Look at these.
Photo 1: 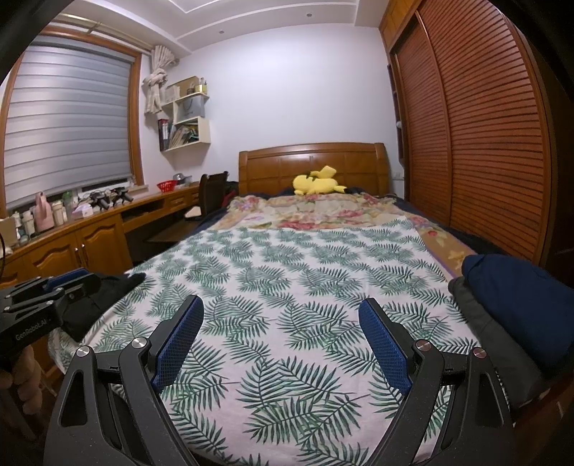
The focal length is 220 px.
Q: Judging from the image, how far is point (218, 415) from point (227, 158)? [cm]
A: approx. 233.0 cm
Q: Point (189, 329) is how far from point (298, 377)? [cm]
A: approx. 29.1 cm
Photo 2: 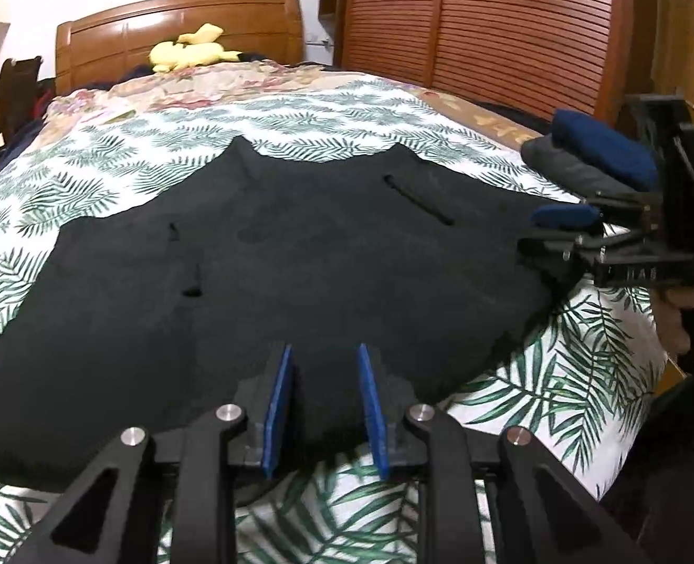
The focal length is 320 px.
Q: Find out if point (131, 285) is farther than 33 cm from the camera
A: no
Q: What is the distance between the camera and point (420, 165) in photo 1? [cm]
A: approx. 133.0 cm
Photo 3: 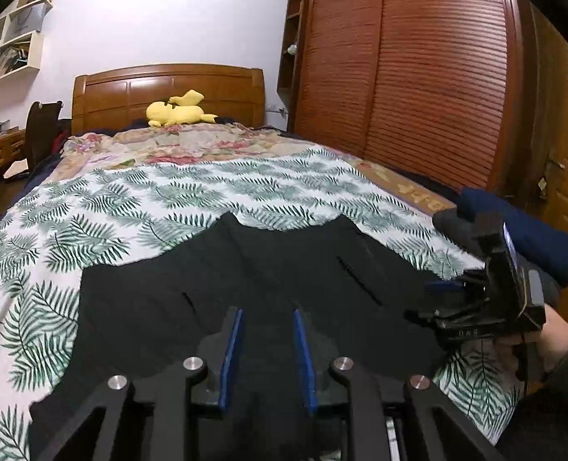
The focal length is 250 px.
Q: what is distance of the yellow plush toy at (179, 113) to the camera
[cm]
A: approx. 142.3 cm
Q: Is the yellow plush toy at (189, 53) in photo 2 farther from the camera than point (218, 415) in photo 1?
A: yes
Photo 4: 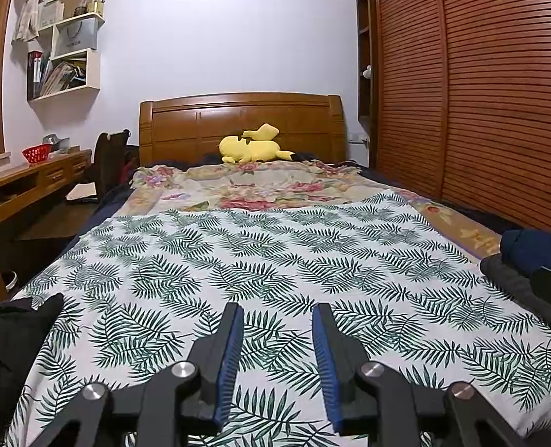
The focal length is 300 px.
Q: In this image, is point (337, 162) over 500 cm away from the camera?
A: no
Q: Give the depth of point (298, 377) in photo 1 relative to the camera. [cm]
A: approx. 31.1 cm
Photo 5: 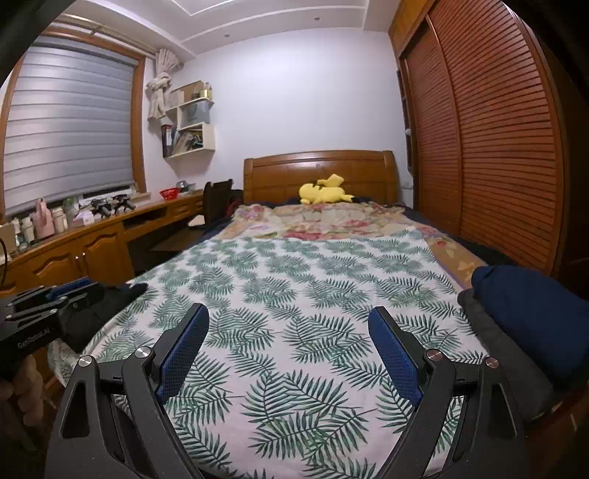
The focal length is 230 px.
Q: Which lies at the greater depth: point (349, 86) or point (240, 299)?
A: point (349, 86)
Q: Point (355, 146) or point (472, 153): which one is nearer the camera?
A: point (472, 153)
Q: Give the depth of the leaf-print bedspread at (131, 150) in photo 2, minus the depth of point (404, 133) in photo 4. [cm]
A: -108.5 cm
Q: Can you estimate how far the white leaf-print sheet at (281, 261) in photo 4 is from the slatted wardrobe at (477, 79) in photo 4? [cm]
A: approx. 104.7 cm
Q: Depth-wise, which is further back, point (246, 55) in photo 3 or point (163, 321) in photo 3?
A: point (246, 55) in photo 3
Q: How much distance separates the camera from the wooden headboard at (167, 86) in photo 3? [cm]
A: approx. 144.8 cm
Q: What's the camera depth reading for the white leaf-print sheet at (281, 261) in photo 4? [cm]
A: approx. 75.8 cm
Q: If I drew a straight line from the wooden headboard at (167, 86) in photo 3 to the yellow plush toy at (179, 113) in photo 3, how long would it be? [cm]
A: approx. 30.1 cm
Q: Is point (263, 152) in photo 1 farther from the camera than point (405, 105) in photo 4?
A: yes
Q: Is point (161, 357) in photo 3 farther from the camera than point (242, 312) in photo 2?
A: yes
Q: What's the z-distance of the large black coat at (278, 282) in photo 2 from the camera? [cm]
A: approx. 17.6 cm
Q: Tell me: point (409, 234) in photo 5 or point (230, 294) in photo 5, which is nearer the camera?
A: point (230, 294) in photo 5
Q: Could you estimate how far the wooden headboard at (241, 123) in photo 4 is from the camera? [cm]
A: approx. 200.2 cm
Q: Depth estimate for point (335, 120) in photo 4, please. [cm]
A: approx. 214.1 cm
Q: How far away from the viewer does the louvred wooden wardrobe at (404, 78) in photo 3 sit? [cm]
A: approx. 88.9 cm
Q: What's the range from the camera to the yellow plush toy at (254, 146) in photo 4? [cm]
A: approx. 189.7 cm
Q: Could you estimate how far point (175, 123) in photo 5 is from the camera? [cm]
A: approx. 203.0 cm
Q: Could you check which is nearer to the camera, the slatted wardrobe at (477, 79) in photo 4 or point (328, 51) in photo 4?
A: the slatted wardrobe at (477, 79) in photo 4
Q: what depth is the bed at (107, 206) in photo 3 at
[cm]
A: approx. 48.2 cm
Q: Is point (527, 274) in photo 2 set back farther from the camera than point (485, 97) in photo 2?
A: no
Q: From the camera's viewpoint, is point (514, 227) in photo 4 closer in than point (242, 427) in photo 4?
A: no
